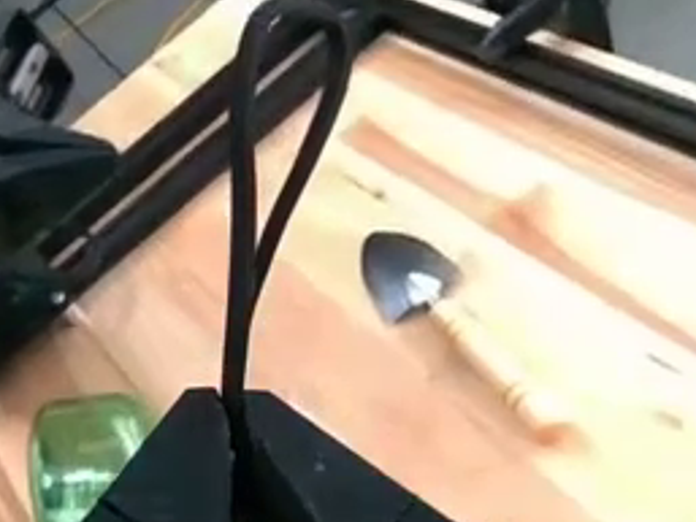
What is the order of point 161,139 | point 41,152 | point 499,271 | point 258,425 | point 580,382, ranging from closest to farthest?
point 258,425 → point 41,152 → point 580,382 → point 499,271 → point 161,139

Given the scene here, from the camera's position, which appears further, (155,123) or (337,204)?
(155,123)

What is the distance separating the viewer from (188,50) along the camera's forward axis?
2.475 feet

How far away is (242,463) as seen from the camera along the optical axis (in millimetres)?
87

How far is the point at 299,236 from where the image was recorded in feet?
1.901

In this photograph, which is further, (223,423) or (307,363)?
(307,363)

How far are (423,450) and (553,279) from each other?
0.383ft

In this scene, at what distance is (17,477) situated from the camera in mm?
526

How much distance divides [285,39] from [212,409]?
633 mm

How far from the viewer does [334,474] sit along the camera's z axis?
80 millimetres

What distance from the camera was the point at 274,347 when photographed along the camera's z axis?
0.529 meters

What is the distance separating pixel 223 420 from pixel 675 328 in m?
0.401

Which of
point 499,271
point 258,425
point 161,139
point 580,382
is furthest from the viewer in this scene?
point 161,139

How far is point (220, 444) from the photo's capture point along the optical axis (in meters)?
0.086

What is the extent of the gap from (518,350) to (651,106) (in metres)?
0.166

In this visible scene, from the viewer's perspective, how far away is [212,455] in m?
0.083

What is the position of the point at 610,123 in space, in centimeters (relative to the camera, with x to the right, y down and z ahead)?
(14.8, -8.0, 55.4)

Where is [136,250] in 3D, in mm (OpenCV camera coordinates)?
(-154, -8, 623)

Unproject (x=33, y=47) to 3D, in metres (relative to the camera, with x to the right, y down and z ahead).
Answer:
(-0.165, -0.113, 0.438)

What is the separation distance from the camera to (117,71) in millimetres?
2535

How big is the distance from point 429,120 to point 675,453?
271 millimetres

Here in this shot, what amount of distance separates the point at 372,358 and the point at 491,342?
64 millimetres

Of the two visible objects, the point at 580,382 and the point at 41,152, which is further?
the point at 580,382
